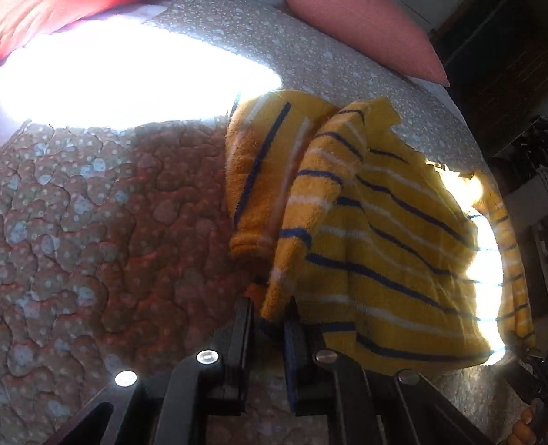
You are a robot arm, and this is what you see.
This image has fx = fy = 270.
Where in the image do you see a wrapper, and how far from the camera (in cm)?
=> No wrapper in view
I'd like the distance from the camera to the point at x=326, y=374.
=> About 7.1 cm
